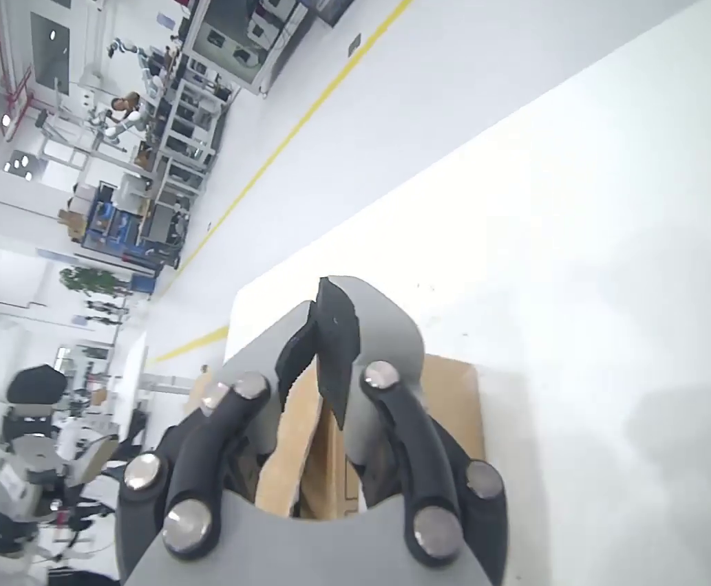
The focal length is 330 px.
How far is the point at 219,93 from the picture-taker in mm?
4837

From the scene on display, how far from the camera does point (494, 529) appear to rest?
0.063 meters

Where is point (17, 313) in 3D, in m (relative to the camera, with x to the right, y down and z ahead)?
(-6.330, 0.371, 5.299)

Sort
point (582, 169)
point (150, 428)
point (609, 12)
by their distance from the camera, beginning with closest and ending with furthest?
point (582, 169)
point (609, 12)
point (150, 428)

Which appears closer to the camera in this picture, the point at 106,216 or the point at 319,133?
the point at 319,133

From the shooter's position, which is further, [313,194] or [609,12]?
[313,194]

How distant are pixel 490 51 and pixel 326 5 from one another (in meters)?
1.714

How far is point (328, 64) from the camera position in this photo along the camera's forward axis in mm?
2304

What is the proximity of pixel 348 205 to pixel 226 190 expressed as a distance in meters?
2.592

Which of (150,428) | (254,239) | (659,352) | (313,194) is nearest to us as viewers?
(659,352)

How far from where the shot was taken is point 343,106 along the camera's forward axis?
1980 millimetres

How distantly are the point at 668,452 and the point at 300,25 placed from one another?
389.5 centimetres

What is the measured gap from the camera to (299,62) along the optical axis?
9.198 feet

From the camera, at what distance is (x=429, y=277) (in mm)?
370

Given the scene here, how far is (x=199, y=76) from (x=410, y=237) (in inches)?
229.79

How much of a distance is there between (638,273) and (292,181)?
2309 millimetres

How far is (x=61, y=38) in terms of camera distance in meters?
4.293

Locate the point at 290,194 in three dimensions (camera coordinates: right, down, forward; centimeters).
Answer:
(-46.5, -67.7, 227.6)

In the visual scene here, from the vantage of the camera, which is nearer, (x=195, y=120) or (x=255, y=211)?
(x=255, y=211)

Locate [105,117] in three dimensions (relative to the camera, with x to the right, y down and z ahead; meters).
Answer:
(-3.607, -2.543, 4.327)

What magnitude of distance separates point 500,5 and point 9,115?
24.396ft

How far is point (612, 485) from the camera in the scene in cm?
20.9

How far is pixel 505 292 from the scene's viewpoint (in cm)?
30.0
